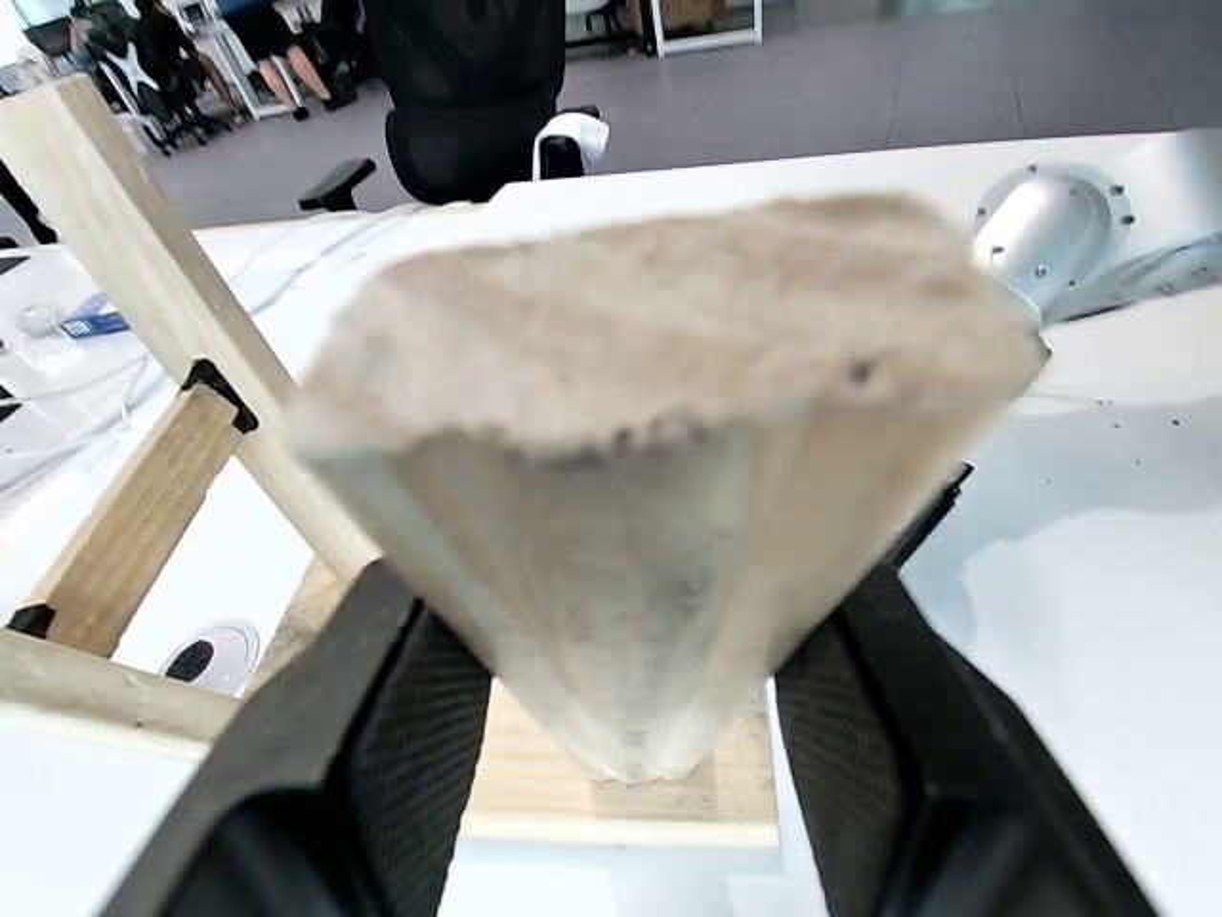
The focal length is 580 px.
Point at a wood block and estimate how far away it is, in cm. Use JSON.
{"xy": [65, 148], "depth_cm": 15.0}
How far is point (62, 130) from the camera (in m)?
0.147
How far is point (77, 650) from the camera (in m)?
0.135
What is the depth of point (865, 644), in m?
0.061
